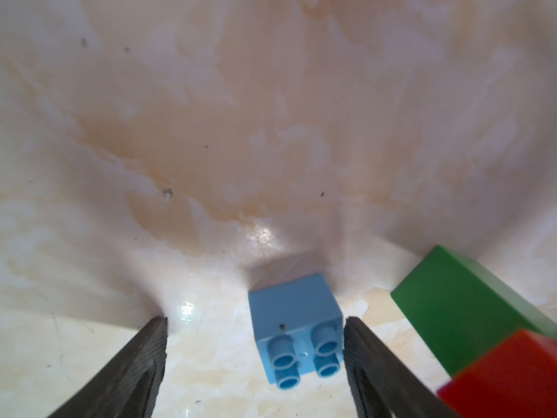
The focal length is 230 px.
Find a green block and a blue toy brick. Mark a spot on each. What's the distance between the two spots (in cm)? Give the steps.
Green block: pixel (464, 311), depth ≈ 8.6 cm
Blue toy brick: pixel (295, 309), depth ≈ 8.4 cm
Offset across the image ≈ 6.3 cm
Depth offset = 8.6 − 8.4 = 0.2 cm
Distance = √(offset across the image² + depth offset²) = √(6.3² + 0.2²) = 6.3 cm
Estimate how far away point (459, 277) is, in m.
0.09
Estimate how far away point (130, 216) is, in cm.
6.9
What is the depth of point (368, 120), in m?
0.07
